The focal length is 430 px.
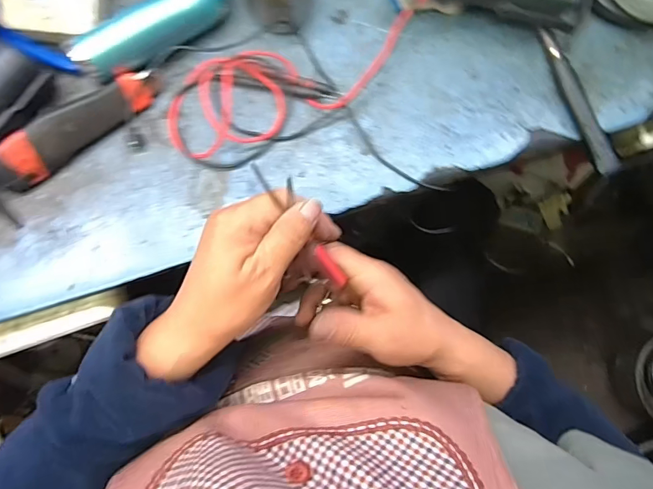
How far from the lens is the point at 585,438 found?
0.353 meters

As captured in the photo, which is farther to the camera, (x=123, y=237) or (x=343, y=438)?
(x=123, y=237)

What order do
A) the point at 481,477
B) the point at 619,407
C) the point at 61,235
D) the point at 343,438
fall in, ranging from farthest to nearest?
the point at 619,407
the point at 61,235
the point at 343,438
the point at 481,477

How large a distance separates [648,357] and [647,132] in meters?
0.844

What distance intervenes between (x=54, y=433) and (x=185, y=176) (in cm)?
22.1

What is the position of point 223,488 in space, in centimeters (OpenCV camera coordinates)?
(-5.3, 12.8, 22.9)

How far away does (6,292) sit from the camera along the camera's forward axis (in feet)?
1.272

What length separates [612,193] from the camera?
1.197 meters

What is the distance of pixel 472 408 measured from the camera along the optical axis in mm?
309

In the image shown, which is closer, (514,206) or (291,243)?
(291,243)

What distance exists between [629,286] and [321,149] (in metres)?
1.209

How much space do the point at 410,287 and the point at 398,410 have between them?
0.328ft

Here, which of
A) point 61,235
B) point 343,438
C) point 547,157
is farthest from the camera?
point 547,157

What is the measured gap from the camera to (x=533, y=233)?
1209 millimetres

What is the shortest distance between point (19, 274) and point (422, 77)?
408mm

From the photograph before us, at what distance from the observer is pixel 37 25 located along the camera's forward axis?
1.289 ft

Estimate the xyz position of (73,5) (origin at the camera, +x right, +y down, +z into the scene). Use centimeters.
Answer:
(-21.7, -20.7, 39.0)

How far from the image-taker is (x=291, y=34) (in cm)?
41.8

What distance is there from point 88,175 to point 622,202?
1342mm

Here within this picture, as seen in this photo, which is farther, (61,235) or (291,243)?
(61,235)

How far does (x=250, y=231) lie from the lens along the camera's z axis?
29.4 centimetres

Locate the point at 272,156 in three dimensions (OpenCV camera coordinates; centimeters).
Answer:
(-5.0, -8.3, 40.7)

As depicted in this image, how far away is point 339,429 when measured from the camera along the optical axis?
29.9 centimetres
